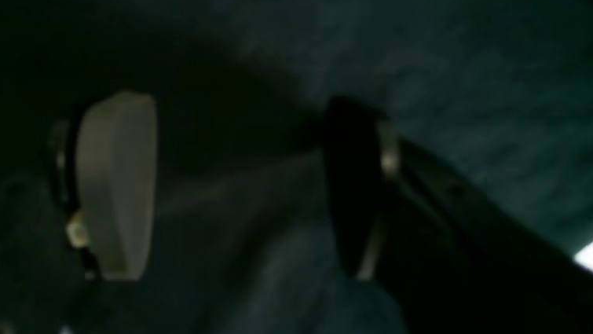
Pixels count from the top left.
the spot at (x=488, y=42) observed depth: 130 millimeters
depth at the spot at (x=586, y=2): 133 millimeters
the spot at (x=557, y=138) camera depth: 136 millimeters
distance from camera to the spot at (x=197, y=328): 125 millimeters
the spot at (x=474, y=212) camera range: 75 millimeters
